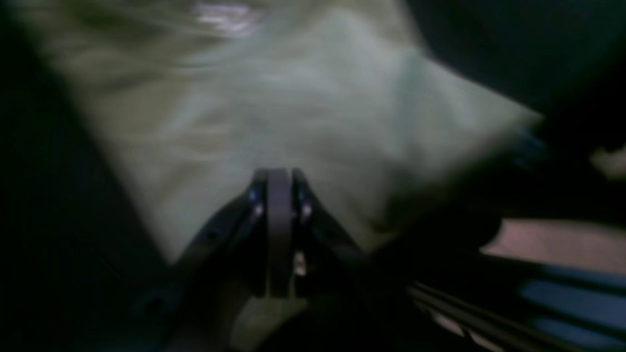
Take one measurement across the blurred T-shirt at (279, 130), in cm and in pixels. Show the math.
True span ≈ 25.8 cm
Opposite edges: (90, 130), (516, 130)
Apparent span = 516 − 90 = 426 px
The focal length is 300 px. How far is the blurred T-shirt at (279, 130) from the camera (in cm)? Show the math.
Distance = focal length × true span / apparent span = 300 × 25.8 / 426 = 18.2 cm
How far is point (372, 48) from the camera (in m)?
0.185
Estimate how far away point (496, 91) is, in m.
0.186
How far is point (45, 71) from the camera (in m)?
0.176
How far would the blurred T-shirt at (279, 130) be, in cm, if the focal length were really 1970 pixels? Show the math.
Distance = focal length × true span / apparent span = 1970 × 25.8 / 426 = 119.3 cm
